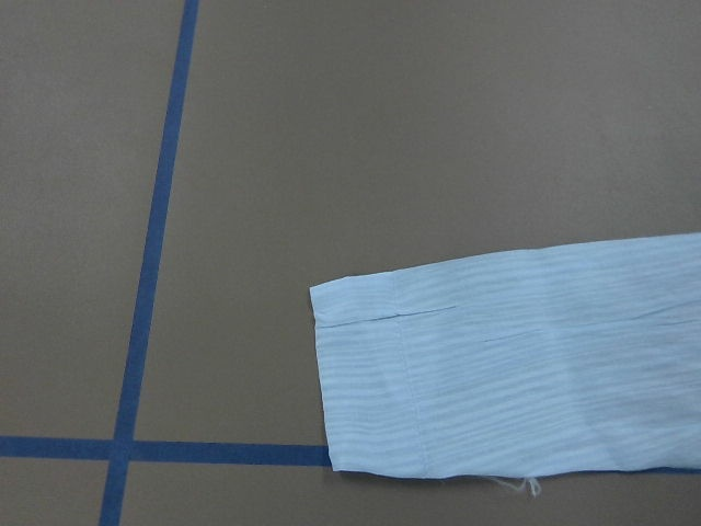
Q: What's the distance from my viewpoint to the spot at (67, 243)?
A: 29.8 centimetres
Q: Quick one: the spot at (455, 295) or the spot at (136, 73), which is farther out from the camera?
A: the spot at (136, 73)
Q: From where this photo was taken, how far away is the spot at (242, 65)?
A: 34.2 centimetres
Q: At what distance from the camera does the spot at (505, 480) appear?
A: 26.2 centimetres
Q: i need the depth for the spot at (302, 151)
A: 32.2 centimetres
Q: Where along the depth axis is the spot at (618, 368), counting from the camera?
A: 28.2 centimetres
